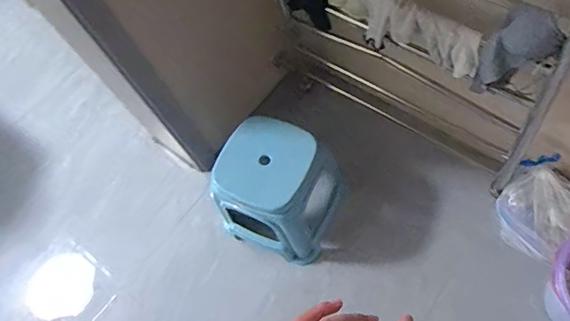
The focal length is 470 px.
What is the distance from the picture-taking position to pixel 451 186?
141.4 cm

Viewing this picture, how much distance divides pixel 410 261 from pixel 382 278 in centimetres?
9.7

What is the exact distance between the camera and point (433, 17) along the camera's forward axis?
0.976 m

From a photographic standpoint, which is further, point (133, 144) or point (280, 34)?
point (133, 144)

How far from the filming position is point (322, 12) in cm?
125.8

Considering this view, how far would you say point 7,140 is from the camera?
1.764 m

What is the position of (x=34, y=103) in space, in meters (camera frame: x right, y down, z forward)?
(-0.940, -0.224, 1.961)

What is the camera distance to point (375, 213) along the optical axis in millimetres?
1482

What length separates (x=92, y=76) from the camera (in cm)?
190.5

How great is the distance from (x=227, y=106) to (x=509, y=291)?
1.041 metres

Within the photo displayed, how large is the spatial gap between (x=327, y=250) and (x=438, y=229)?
342mm

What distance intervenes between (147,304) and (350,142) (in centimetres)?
77.8

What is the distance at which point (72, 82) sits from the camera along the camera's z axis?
75.62 inches

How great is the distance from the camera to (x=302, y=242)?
1.334 m

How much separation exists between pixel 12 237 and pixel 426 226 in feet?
4.293

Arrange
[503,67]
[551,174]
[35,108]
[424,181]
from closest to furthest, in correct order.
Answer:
1. [503,67]
2. [551,174]
3. [424,181]
4. [35,108]

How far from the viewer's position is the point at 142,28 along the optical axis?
1405 mm

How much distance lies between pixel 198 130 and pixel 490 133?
946 millimetres

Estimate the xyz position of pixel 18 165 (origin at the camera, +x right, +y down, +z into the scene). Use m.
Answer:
(-0.869, 0.008, 1.730)

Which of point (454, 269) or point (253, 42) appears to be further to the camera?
point (253, 42)

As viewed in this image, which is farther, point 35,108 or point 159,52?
point 35,108

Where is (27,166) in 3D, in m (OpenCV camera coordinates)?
(-0.842, 0.013, 1.729)

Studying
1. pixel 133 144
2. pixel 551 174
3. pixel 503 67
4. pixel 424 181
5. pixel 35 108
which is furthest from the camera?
pixel 35 108
